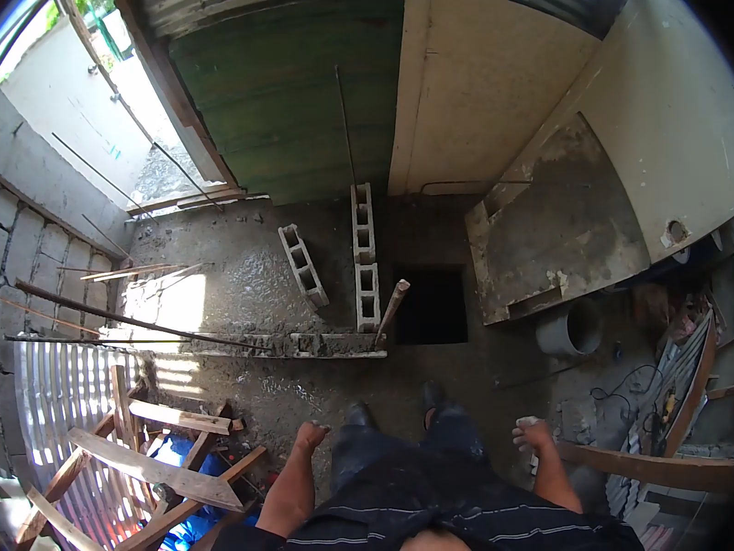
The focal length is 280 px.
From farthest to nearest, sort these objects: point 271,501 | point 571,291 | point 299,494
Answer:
point 571,291 → point 299,494 → point 271,501

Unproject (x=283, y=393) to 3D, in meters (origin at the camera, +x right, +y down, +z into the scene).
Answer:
(-0.400, 0.574, 1.244)

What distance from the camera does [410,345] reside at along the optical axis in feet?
4.522

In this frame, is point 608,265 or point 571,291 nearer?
point 608,265

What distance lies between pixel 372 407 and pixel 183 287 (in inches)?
49.07

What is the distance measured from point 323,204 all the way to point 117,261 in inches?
57.91

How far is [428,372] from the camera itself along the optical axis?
4.400 feet

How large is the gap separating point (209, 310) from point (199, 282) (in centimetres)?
17.4

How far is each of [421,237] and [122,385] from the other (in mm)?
1803

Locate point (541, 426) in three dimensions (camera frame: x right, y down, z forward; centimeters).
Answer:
(41.1, 34.4, 49.3)

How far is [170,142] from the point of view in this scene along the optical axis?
229.0 cm

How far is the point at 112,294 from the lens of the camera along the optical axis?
4.248 feet

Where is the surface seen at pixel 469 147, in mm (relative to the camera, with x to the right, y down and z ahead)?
(488, -605, 1183)

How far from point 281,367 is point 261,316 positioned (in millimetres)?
299

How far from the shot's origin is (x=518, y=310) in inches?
47.56

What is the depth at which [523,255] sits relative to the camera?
3.679ft

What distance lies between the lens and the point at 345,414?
123.2cm

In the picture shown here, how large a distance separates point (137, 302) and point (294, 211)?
46.49 inches

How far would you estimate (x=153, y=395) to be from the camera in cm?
120.6

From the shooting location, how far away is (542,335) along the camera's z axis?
4.207 ft

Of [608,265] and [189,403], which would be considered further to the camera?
[189,403]

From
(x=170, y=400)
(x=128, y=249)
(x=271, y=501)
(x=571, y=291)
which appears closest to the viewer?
(x=271, y=501)

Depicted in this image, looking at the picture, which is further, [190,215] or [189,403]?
[190,215]
